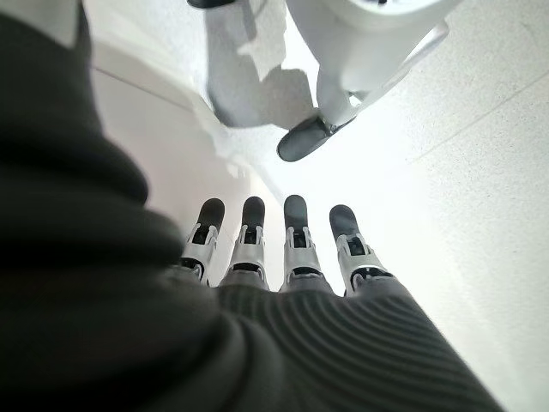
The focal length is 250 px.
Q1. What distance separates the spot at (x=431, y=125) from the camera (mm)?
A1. The spot at (x=431, y=125) sits about 493 mm away.

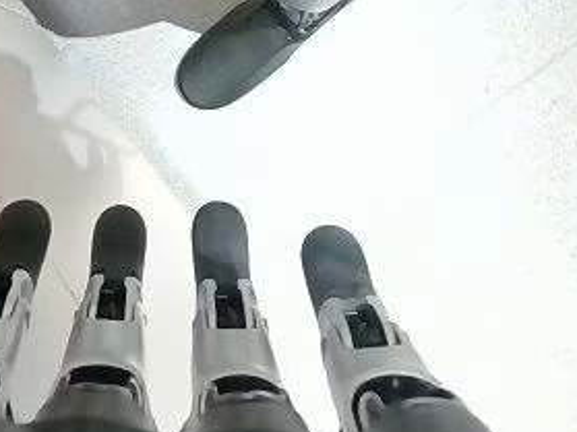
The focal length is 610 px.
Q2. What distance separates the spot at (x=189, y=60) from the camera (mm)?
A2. The spot at (x=189, y=60) sits about 511 mm away.

